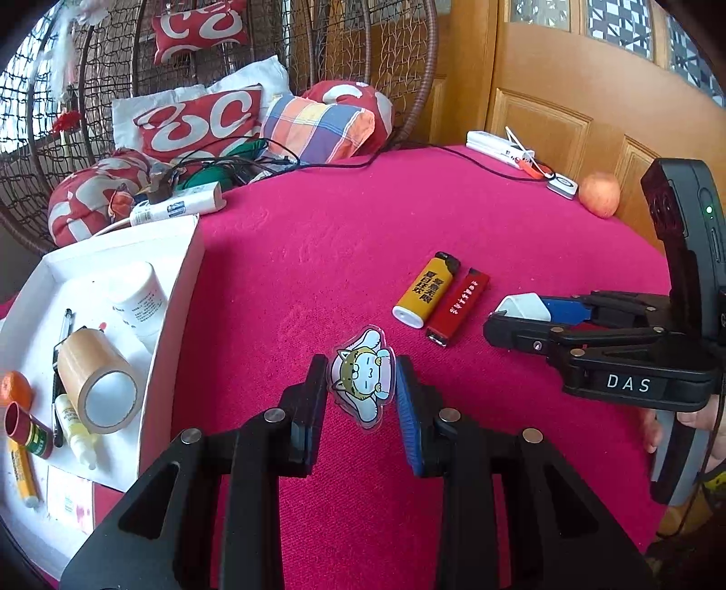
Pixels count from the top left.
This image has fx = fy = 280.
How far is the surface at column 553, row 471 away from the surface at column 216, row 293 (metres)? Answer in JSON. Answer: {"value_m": 0.231}
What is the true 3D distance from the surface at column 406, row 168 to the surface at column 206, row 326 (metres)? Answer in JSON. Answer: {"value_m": 0.364}
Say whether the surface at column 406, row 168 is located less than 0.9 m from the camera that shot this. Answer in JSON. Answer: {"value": true}
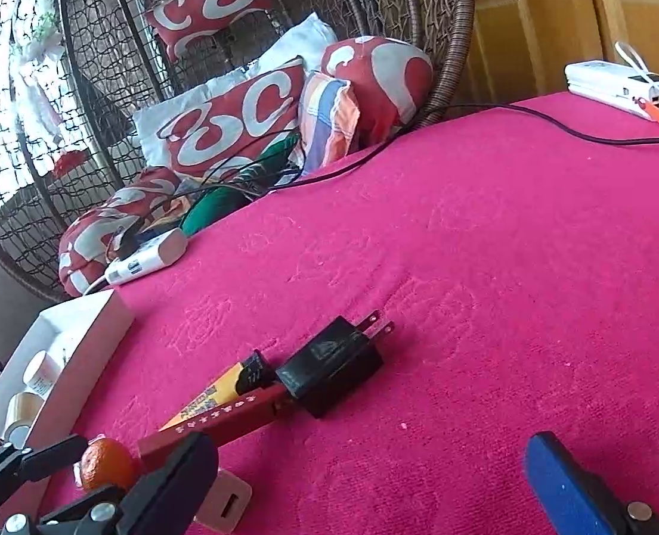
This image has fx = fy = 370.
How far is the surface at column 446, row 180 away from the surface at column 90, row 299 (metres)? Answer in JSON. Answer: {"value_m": 0.391}
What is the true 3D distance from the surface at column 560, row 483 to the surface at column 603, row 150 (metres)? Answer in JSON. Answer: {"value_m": 0.282}
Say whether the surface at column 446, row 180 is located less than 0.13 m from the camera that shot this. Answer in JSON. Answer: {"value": false}
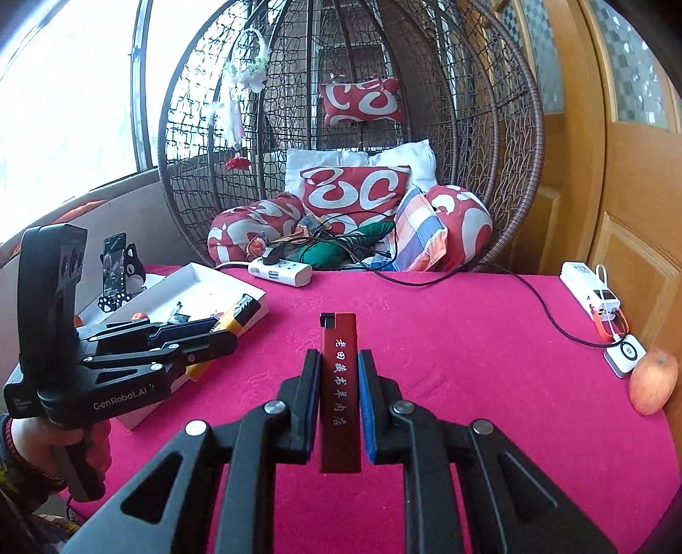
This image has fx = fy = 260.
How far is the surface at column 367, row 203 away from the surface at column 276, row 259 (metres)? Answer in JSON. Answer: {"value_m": 0.454}
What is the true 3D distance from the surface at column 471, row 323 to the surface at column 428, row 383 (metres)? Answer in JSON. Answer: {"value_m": 0.130}
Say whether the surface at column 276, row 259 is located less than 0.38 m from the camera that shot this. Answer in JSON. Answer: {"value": false}
